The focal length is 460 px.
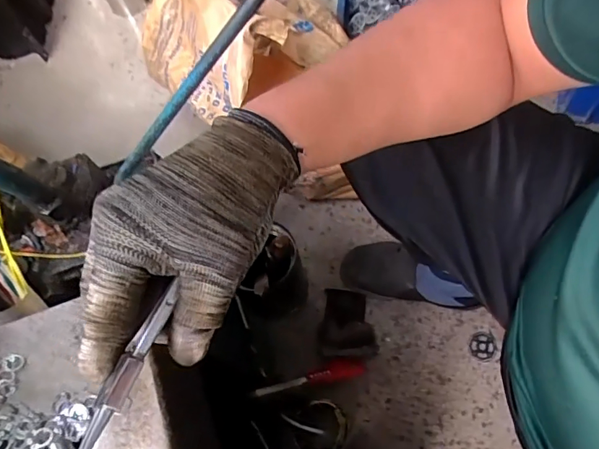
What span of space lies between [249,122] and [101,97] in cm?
98.7

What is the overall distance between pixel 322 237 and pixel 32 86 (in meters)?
0.77

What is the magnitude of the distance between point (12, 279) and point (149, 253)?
0.35 meters

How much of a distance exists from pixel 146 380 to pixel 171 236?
18.9 cm

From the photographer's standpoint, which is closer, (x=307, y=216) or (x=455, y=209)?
(x=455, y=209)

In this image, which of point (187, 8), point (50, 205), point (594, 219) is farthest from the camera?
point (187, 8)

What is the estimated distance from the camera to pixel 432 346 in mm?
790

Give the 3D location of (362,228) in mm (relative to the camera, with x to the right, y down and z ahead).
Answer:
(127, 9, 908)

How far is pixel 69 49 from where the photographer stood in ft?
4.06

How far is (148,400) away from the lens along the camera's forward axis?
384 millimetres

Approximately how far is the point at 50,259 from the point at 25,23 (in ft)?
2.83

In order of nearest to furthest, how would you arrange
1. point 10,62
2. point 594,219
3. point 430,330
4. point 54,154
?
point 594,219, point 430,330, point 54,154, point 10,62

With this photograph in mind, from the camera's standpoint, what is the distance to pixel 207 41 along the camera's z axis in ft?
2.66

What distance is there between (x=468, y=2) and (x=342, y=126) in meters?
0.14

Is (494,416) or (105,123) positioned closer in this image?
(494,416)

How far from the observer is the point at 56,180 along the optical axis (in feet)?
1.96

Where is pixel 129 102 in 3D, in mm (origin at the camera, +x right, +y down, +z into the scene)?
(-375, -274, 1136)

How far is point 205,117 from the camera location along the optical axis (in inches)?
35.15

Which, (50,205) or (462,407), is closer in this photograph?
(50,205)

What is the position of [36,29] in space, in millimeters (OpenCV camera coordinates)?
(-597, -451, 1204)

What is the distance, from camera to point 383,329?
0.82 meters

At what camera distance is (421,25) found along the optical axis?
0.34m

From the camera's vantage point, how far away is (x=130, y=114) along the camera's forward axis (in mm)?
1128
